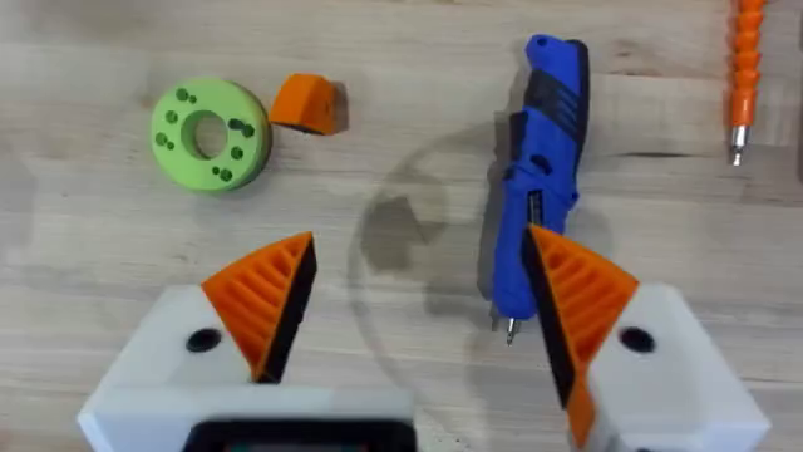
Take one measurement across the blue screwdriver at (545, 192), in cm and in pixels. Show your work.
True span ≈ 5.2 cm
Edge pixels: (505, 187), (577, 196)
Span in pixels = √((577 − 505)² + (196 − 187)²) = 73 px
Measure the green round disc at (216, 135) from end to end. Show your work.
True span ≈ 9.1 cm
Edge pixels: (151, 135), (270, 135)
Span in pixels = 270 − 151 = 119 px
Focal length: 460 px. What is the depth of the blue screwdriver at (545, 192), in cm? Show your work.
Distance = focal length × true span ÷ span in pixels = 460 × 5.2 ÷ 73 = 32.8 cm
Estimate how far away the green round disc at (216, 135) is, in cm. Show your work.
Distance = focal length × true span ÷ span in pixels = 460 × 9.1 ÷ 119 = 35.2 cm
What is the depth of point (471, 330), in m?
0.37
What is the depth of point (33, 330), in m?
0.40
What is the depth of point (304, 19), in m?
0.36
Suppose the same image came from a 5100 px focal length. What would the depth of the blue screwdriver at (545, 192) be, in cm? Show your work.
Distance = focal length × true span ÷ span in pixels = 5100 × 5.2 ÷ 73 = 363.3 cm
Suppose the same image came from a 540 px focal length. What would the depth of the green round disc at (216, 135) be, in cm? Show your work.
Distance = focal length × true span ÷ span in pixels = 540 × 9.1 ÷ 119 = 41.3 cm
